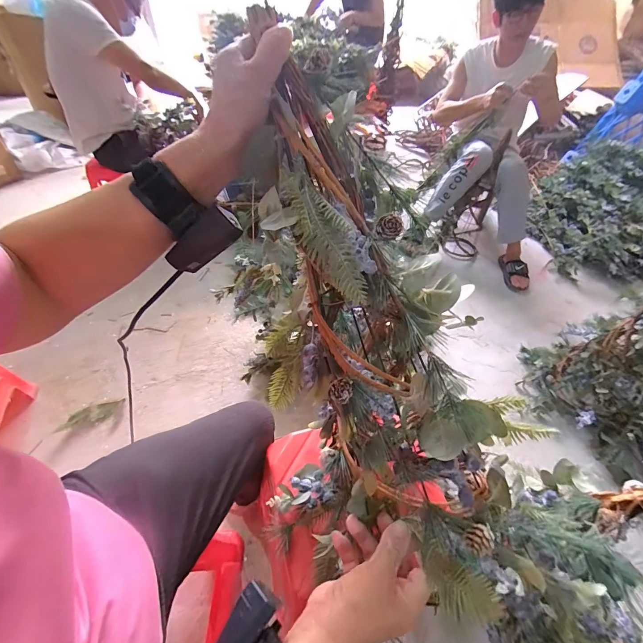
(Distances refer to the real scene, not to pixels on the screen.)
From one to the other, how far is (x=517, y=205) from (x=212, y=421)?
1886mm

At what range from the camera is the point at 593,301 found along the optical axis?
1.80 meters

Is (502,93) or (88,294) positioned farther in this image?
(502,93)

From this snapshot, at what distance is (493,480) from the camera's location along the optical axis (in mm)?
396

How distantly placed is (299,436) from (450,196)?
1688mm

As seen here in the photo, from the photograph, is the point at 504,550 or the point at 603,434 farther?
the point at 603,434

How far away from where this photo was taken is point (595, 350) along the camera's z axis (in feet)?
3.83

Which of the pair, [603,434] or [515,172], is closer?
[603,434]

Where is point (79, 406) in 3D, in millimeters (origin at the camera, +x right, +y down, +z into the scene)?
(-866, 306, 1182)

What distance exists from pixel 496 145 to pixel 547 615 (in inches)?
83.10

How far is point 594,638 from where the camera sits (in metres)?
0.73

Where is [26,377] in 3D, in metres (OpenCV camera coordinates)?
(-1.081, 0.207, 1.213)

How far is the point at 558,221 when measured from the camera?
89.09 inches

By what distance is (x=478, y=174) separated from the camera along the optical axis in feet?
5.65

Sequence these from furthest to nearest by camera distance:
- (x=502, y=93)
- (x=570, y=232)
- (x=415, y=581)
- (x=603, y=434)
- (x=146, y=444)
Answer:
(x=570, y=232)
(x=502, y=93)
(x=603, y=434)
(x=146, y=444)
(x=415, y=581)

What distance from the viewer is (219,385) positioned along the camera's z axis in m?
1.21

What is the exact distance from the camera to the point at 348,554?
1.115 ft

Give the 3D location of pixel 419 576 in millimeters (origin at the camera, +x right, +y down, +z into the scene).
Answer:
(91, 237, 305)

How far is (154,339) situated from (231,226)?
1.24m

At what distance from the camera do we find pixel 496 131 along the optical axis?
1.86 metres

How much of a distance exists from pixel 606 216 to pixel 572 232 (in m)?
0.25

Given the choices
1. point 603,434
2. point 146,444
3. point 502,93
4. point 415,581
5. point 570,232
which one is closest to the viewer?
point 415,581

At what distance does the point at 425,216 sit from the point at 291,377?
1775mm
